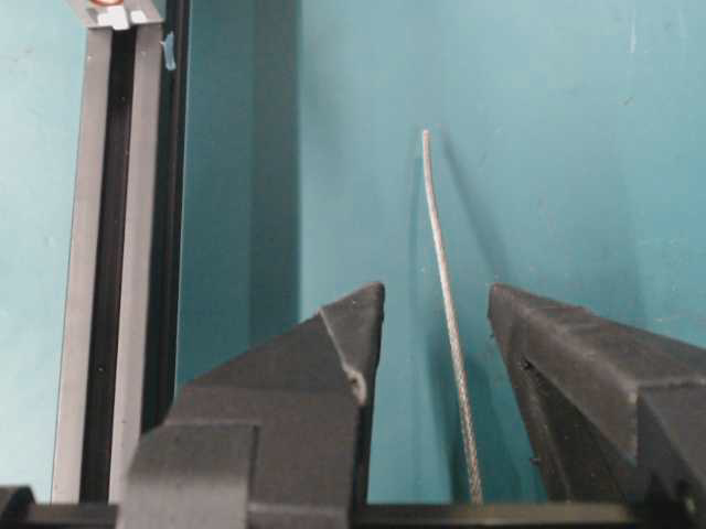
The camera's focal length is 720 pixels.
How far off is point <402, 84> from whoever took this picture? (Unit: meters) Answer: 0.210 m
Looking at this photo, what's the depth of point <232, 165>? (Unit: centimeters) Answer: 20.9 cm
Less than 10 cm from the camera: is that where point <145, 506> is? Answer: yes
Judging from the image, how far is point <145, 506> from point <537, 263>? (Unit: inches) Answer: 5.7 in
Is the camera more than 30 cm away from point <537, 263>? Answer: no
